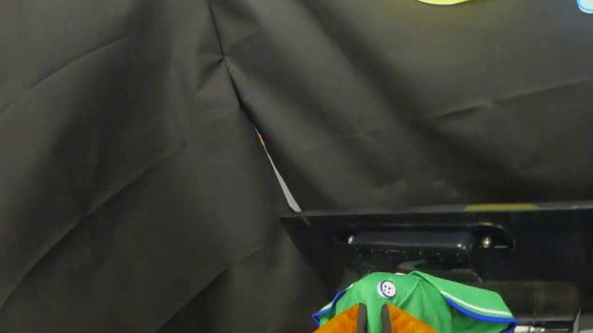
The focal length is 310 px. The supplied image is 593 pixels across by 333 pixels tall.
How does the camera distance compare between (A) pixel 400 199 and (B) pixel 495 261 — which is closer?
(B) pixel 495 261

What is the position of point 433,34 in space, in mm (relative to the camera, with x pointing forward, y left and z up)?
(600, -290, 352)

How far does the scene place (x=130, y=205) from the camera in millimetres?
671

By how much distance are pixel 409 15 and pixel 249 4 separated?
0.422m

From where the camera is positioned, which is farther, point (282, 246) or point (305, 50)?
point (282, 246)

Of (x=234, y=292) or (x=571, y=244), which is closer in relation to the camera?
(x=571, y=244)

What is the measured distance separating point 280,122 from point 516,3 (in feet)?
2.213

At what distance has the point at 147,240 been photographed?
0.682 m

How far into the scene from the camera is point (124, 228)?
653mm

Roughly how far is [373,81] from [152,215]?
650mm

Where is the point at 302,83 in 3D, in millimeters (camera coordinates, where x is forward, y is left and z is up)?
(775, -6, 243)

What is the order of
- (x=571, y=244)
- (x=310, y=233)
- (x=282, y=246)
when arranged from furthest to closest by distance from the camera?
(x=282, y=246), (x=310, y=233), (x=571, y=244)

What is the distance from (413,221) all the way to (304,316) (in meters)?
0.755

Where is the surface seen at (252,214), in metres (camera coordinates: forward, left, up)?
(0.826, 0.121, -0.144)

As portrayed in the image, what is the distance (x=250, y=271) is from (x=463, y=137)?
26.88 inches

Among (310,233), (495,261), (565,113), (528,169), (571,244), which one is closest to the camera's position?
(571,244)

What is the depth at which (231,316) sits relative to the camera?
2.495 feet

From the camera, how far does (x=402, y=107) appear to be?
70.6cm

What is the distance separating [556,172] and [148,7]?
1.197 meters

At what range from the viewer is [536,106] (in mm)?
537

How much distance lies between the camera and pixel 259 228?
0.830m

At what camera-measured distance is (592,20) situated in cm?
36.6

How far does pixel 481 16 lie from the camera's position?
526 mm
